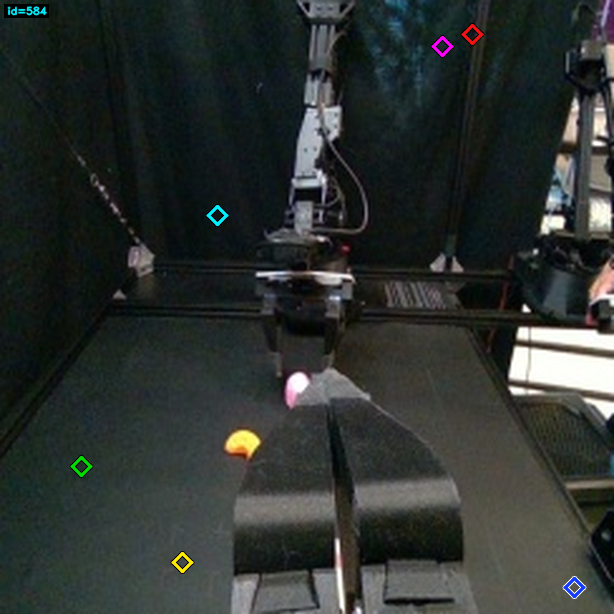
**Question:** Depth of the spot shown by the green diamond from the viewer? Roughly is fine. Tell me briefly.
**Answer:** Around 542 millimeters.

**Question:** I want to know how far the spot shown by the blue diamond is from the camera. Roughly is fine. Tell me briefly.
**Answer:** Roughly 412 millimeters.

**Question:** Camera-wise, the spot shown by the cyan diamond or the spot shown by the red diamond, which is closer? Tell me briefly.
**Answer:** Going with the spot shown by the red diamond.

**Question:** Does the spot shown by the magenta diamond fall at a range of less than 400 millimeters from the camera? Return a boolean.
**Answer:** False

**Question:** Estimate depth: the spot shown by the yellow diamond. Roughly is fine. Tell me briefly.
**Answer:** Depth: 428 millimeters.

